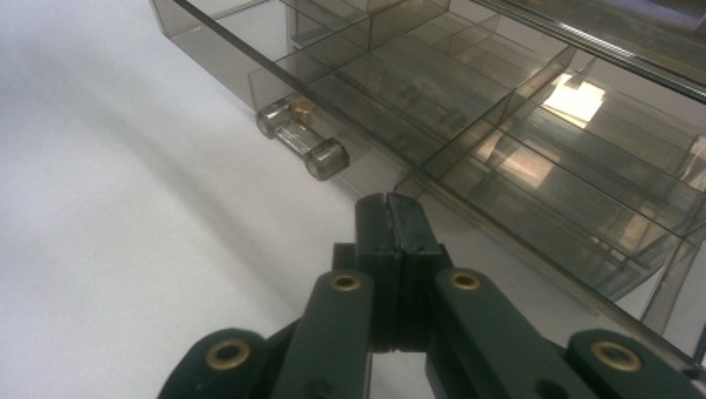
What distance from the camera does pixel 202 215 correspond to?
0.631 feet

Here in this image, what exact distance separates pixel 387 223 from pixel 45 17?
14.43 inches

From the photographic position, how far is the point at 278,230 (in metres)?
0.191

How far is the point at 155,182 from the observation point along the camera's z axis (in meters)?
0.203

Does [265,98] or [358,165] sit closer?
[358,165]

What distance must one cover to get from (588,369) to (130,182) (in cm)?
22.0

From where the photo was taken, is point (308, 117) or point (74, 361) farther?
point (74, 361)

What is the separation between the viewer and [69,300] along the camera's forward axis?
0.518ft

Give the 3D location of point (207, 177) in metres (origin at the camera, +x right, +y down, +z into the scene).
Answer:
(-0.084, -0.013, 0.209)

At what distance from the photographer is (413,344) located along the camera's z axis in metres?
0.078

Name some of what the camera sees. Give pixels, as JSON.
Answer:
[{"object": "small clear bar handle", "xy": [302, 137]}]

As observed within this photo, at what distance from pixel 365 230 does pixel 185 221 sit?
0.137 m

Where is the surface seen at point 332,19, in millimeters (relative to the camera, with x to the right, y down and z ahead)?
(-12, -106, 212)

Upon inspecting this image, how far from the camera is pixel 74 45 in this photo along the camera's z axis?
0.276 meters

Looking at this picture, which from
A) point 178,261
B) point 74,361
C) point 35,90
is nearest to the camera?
point 74,361

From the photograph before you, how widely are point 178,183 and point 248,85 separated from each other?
0.319ft

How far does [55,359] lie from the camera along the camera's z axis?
0.143 meters

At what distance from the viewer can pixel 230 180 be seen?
0.208m
